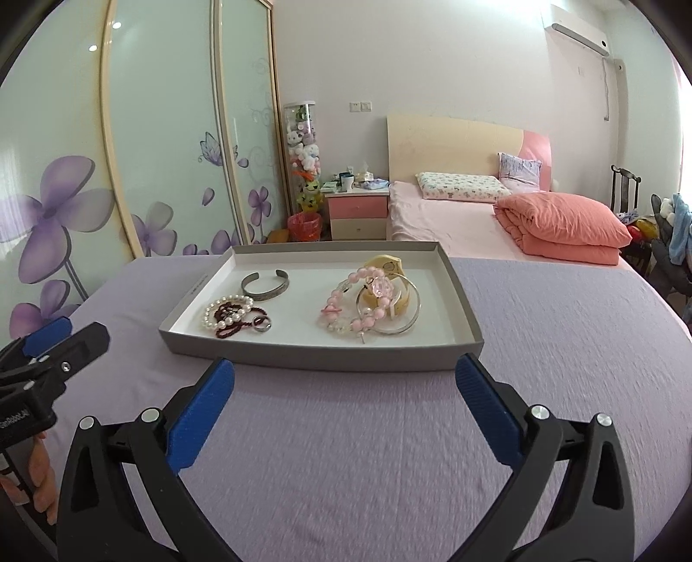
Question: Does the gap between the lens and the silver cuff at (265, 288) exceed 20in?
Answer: no

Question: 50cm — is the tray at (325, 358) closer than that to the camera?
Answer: yes

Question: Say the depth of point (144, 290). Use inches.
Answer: It's 14.9in away.

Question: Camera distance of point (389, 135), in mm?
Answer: About 1850mm from the camera.

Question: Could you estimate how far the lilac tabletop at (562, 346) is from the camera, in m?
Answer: Its depth is about 0.217m.

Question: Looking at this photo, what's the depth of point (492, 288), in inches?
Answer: That's 12.7in.

